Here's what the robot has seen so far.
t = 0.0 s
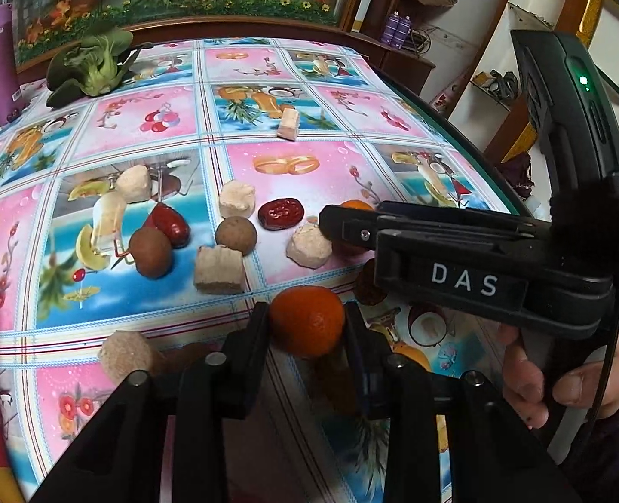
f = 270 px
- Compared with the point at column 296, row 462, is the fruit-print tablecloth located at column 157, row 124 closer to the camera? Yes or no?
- no
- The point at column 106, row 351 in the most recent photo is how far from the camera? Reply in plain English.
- Close to 2.9 inches.
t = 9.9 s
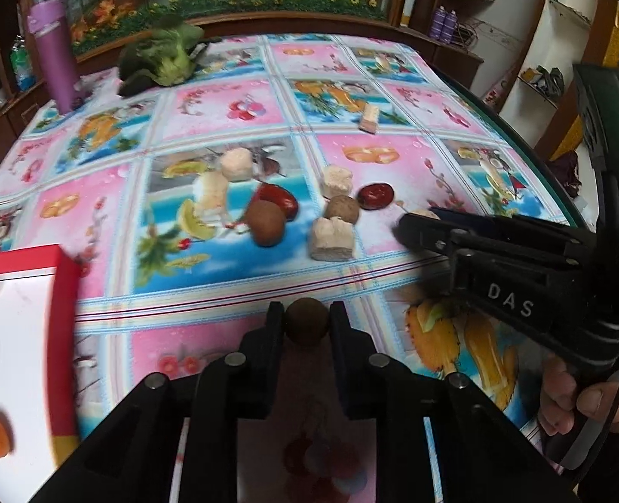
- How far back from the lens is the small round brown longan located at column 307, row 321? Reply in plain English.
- The small round brown longan located at column 307, row 321 sits about 4.5 inches away.
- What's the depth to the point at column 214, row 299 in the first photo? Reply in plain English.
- About 4.9 inches from the camera.
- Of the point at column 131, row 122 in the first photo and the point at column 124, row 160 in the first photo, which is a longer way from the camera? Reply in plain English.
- That would be the point at column 131, row 122 in the first photo.
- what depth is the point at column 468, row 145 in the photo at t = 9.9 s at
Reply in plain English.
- The point at column 468, row 145 in the photo at t = 9.9 s sits about 10.1 inches away.
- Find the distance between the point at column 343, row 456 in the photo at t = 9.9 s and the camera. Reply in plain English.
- Around 3.8 inches.
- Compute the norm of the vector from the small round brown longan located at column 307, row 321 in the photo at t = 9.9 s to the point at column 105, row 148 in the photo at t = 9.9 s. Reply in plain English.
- It comes to 10.1 inches.
